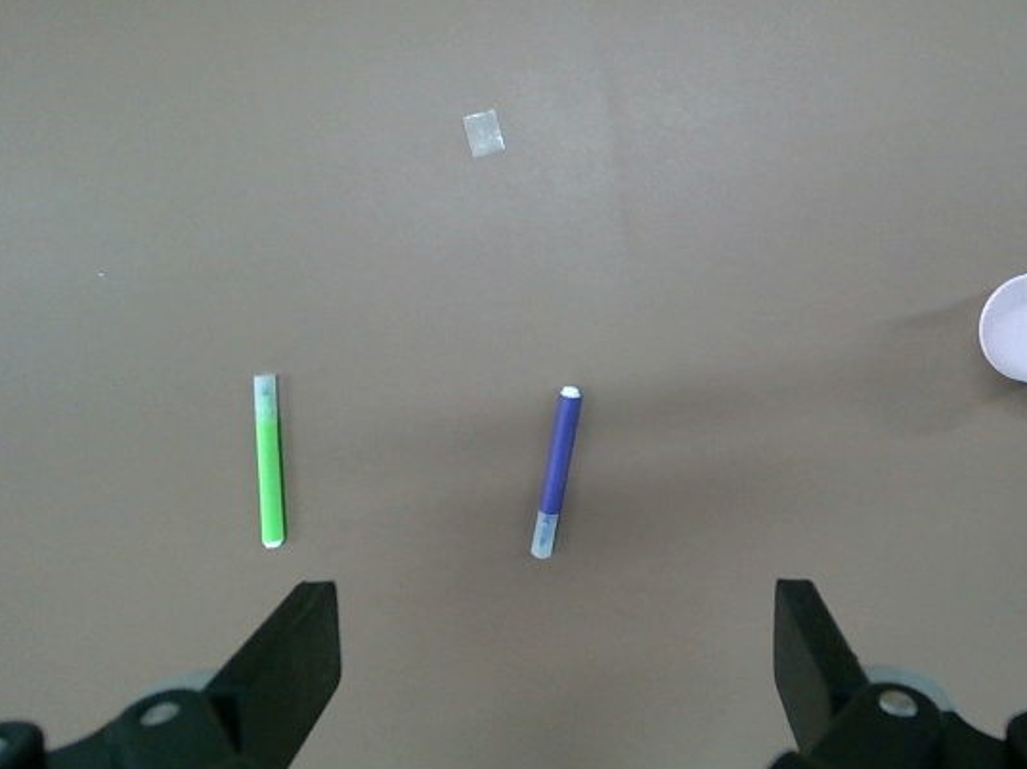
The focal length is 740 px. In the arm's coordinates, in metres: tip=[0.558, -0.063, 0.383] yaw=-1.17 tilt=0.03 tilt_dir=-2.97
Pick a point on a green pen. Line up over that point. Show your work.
Green pen: at (270, 460)
Where the gripper would land: (595, 341)
Offset right in the image ≈ -0.239 m
Offset up in the image ≈ -0.083 m
Image right, in the arm's axes = (cos(yaw), sin(yaw)) = (cos(-1.17), sin(-1.17)) = (0.390, -0.921)
Image up, in the arm's axes = (-sin(yaw), cos(yaw)) = (0.921, 0.390)
Move = offset right × image right + offset up × image up = -0.239 × (0.390, -0.921) + (-0.083) × (0.921, 0.390) = (-0.170, 0.188) m
Goal = tip + move = (0.558, -0.063) + (-0.170, 0.188) = (0.388, 0.125) m
Distance to move = √((-0.170)² + 0.188²) = 0.253 m
Already lined up (within 0.02 m)? 0.253 ≥ 0.02, so no
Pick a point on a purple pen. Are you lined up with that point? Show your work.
Purple pen: at (555, 471)
Where the gripper would land: (595, 341)
Offset right in the image ≈ -0.030 m
Offset up in the image ≈ -0.095 m
Image right, in the arm's axes = (cos(yaw), sin(yaw)) = (cos(-1.17), sin(-1.17)) = (0.390, -0.921)
Image up, in the arm's axes = (-sin(yaw), cos(yaw)) = (0.921, 0.390)
Move = offset right × image right + offset up × image up = -0.030 × (0.390, -0.921) + (-0.095) × (0.921, 0.390) = (-0.099, -0.009) m
Goal = tip + move = (0.558, -0.063) + (-0.099, -0.009) = (0.459, -0.072) m
Distance to move = √((-0.099)² + (-0.009)²) = 0.099 m
Lined up (within 0.02 m)? 0.099 ≥ 0.02, so no
